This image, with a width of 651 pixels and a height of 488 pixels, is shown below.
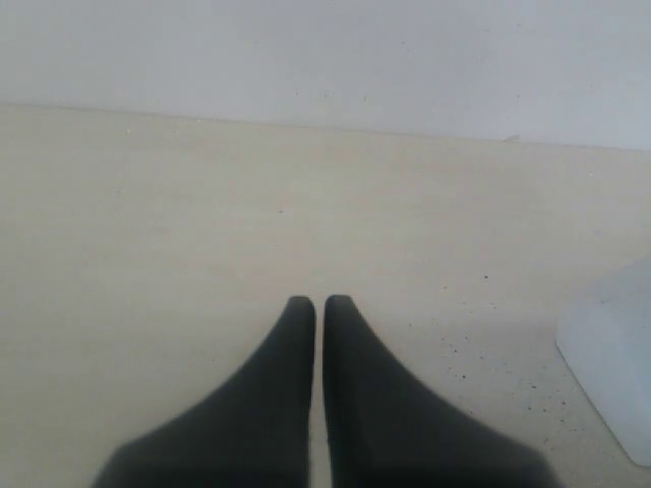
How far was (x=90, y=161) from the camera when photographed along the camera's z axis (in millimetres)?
542

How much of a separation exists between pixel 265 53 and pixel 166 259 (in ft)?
1.05

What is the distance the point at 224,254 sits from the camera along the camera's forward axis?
432 mm

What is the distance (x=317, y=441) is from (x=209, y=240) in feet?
0.69

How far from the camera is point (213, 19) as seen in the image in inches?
23.39

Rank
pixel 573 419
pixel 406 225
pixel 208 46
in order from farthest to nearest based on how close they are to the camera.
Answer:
pixel 208 46 → pixel 406 225 → pixel 573 419

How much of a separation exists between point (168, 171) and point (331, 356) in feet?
1.58

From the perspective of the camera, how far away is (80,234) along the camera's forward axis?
436mm

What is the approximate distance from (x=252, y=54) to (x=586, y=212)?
432 mm

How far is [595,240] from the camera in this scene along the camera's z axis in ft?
1.69

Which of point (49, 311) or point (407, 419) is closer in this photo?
point (407, 419)

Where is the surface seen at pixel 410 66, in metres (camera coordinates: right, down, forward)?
(0.111, -0.198, 0.643)

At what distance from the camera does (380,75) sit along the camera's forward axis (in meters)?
0.65

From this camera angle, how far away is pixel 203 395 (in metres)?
0.31

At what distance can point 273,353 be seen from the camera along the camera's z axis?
8.7cm

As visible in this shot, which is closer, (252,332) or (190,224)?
(252,332)

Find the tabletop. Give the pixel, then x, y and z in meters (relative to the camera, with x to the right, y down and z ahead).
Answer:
(509, 377), at (0.130, 0.109, 0.352)

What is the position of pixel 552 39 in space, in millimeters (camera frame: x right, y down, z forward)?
(287, -228, 632)
